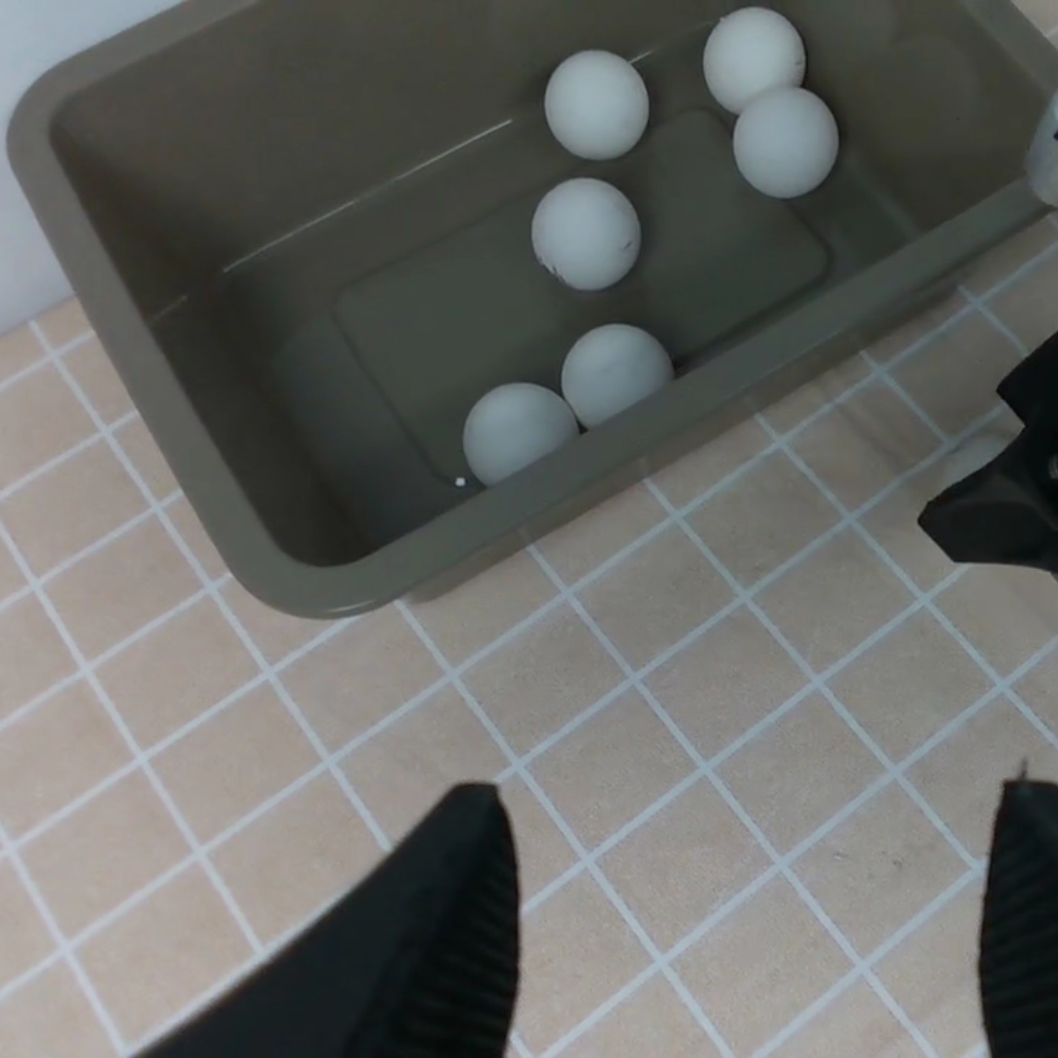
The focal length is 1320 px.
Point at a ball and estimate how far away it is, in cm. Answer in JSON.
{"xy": [588, 237], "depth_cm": 47.6}
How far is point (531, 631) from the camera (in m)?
0.455
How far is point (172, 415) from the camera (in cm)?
38.9
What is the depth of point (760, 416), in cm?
48.7
